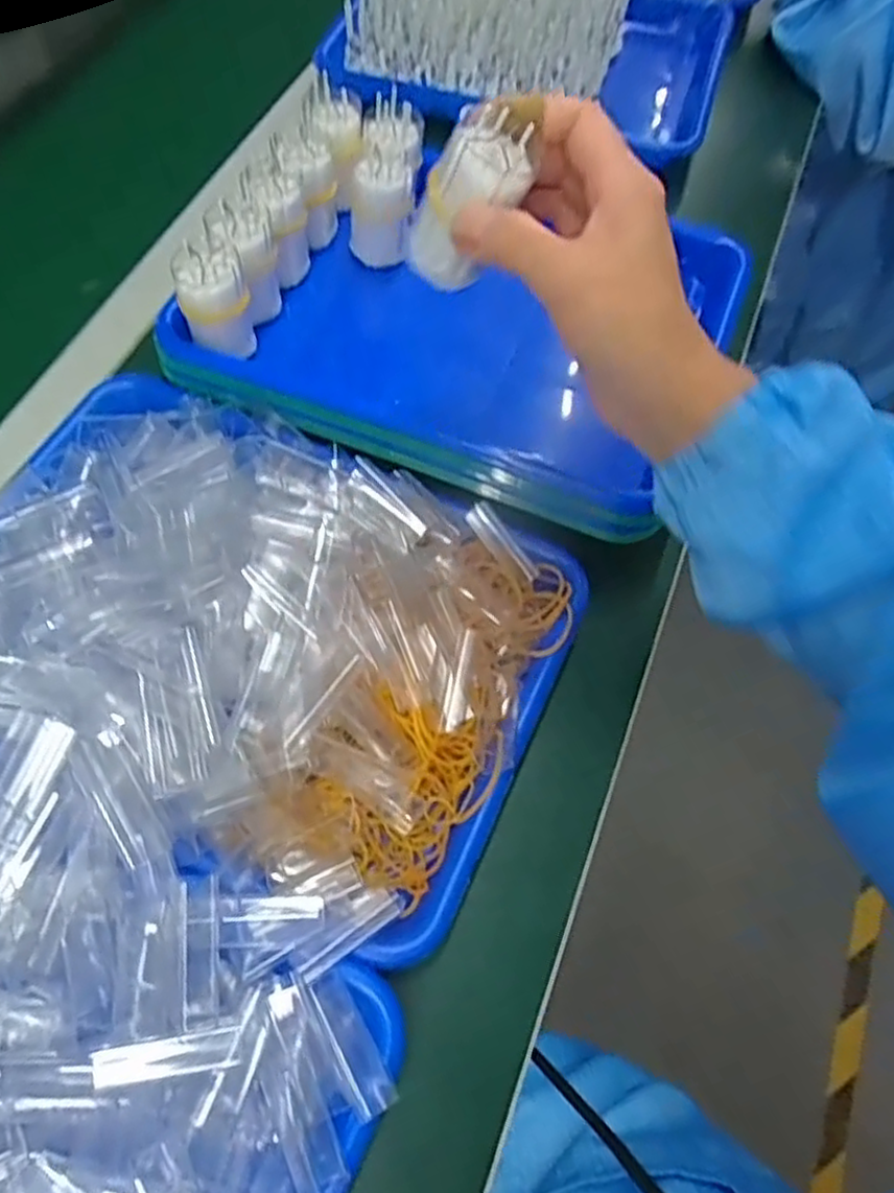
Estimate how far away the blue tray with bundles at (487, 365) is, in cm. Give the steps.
Edges: (153, 337), (657, 518)
Real size ≈ 33.5 cm
Size in the image = sqrt((657 - 153)^2 + (518 - 337)^2) = 536 px
Focal length ≈ 730 px
Depth = focal length * real size / size in the image = 730 * 33.5 / 536 = 45.6 cm
